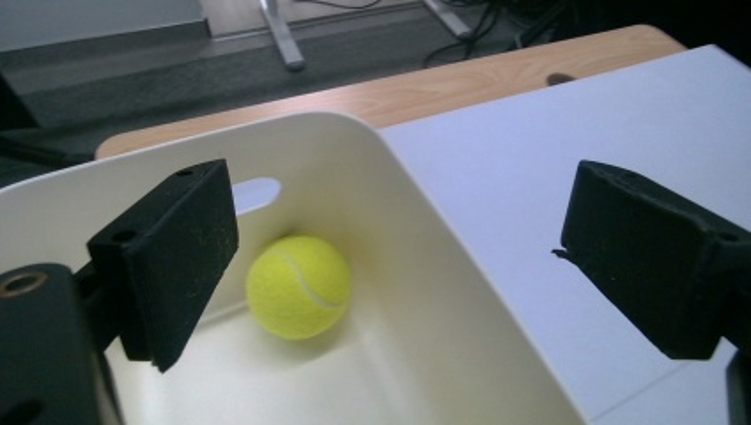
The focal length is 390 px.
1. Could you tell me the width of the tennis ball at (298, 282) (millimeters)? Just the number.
66
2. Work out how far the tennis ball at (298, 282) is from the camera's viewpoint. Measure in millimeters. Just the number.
233
